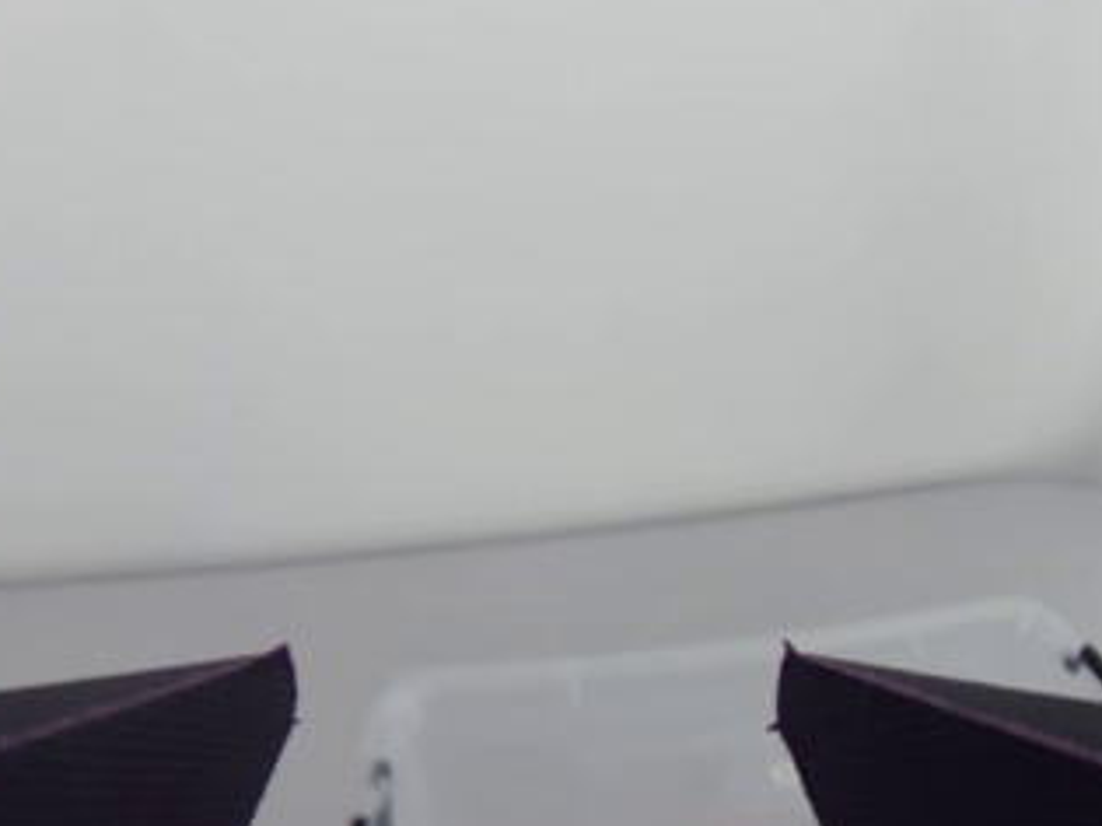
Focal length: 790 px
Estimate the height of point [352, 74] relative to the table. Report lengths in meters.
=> 0.355 metres.
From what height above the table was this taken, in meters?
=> 0.371 metres.
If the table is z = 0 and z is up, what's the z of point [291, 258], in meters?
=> 0.236 metres.
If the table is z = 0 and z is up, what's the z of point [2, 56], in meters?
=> 0.398 metres.
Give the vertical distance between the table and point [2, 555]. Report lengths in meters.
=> 0.021 metres.
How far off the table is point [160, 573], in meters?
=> 0.000 metres.
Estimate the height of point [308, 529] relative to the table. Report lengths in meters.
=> 0.021 metres.
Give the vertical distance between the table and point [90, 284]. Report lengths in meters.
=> 0.233 metres.
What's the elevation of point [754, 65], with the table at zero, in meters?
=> 0.372 metres.
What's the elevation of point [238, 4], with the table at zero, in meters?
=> 0.407 metres.
